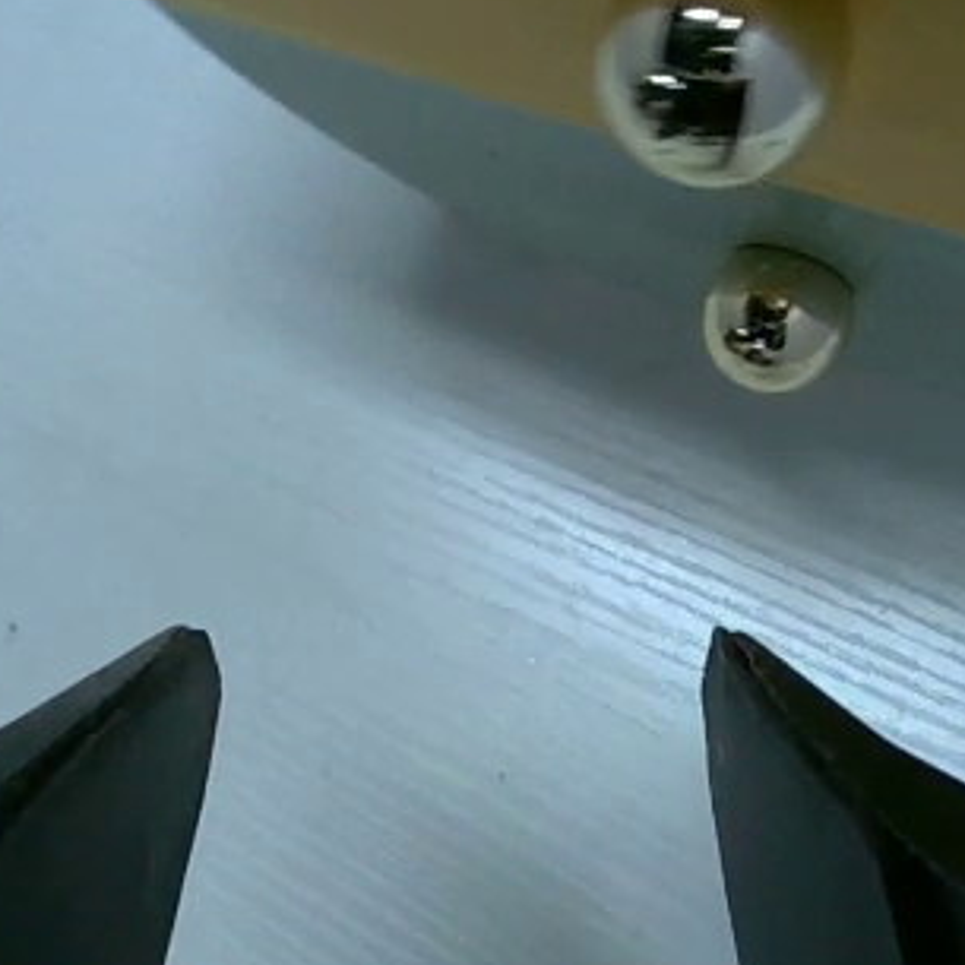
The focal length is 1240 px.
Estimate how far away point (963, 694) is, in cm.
22.5
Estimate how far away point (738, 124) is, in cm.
10.7
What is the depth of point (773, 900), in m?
0.116
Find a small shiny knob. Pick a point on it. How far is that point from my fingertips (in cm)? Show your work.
Where the fingertips would meet: at (457, 663), depth: about 14.9 cm
Small shiny knob: at (716, 61), depth: about 10.4 cm
Ahead = object depth - fingertip depth = 10.4 - 14.9 = -4.5 cm
Right of the fingertips: about 2.4 cm
Down from the fingertips: about -5.5 cm
Straight-line distance = sqrt(ahead^2 + right^2 + down^2) = sqrt((-4.5)^2 + 2.4^2 + (-5.5)^2) = 7.5 cm
